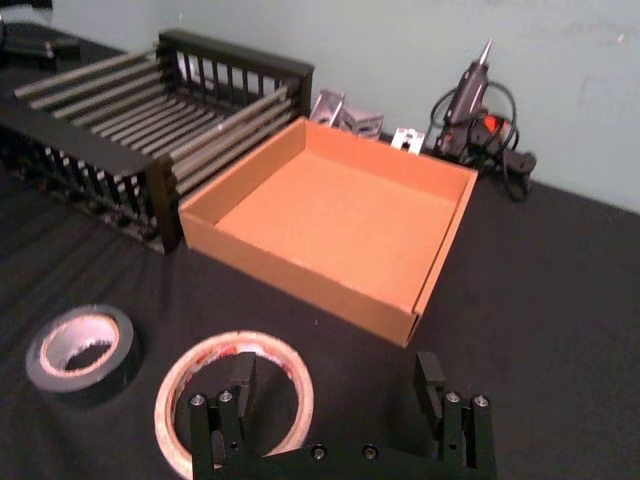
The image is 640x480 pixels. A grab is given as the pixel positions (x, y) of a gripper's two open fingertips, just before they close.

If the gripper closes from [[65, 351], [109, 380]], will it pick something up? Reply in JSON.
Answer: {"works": false, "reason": "too_narrow"}

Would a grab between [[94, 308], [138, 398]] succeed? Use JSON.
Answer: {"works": true}

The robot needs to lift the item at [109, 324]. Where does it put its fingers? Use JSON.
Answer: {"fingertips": [[20, 403], [151, 325]]}

